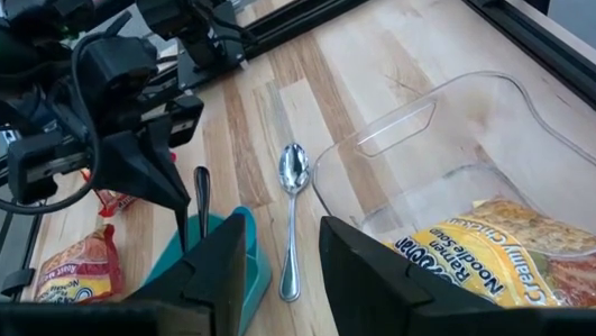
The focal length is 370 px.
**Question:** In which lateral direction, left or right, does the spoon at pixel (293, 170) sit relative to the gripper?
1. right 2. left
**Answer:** 1

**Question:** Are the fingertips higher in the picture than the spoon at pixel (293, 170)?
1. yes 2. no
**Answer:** 2

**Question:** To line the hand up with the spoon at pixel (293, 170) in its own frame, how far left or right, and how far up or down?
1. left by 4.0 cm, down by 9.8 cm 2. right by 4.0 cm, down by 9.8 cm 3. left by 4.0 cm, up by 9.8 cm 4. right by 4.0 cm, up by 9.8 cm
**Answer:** 2

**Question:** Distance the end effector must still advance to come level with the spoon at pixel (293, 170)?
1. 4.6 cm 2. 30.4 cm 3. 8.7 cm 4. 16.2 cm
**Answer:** 2

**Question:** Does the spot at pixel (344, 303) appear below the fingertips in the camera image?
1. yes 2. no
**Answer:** 1

